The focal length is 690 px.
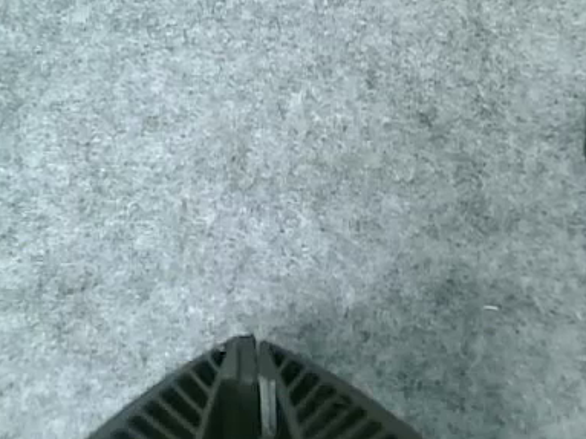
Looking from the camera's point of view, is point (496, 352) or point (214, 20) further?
point (214, 20)

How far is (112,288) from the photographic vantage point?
17.0cm

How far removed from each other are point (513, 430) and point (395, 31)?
116 millimetres

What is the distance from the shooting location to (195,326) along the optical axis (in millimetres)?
168

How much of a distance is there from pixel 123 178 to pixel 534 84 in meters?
0.119

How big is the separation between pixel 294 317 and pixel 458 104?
0.078 m

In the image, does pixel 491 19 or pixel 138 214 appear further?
pixel 491 19

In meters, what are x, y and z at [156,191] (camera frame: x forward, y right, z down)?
(0.181, -0.036, -0.007)

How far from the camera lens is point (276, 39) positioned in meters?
0.202

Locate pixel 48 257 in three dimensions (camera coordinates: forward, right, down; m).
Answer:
(0.173, -0.061, 0.010)

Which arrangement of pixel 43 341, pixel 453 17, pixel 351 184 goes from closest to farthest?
pixel 43 341 → pixel 351 184 → pixel 453 17

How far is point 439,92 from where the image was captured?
0.649 feet

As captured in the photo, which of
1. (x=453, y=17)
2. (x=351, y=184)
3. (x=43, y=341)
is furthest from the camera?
(x=453, y=17)

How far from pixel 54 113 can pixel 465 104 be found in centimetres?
11.4

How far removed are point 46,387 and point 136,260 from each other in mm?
36

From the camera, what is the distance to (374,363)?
0.547 feet

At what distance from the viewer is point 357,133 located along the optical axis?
0.626ft

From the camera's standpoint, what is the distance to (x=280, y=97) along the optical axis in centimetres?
19.4

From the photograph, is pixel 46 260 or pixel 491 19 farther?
pixel 491 19

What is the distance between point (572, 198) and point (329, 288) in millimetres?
72

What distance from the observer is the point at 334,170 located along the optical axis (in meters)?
0.186

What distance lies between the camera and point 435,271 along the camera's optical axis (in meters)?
0.177

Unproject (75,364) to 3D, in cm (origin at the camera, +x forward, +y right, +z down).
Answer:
(16.3, -5.1, 3.4)
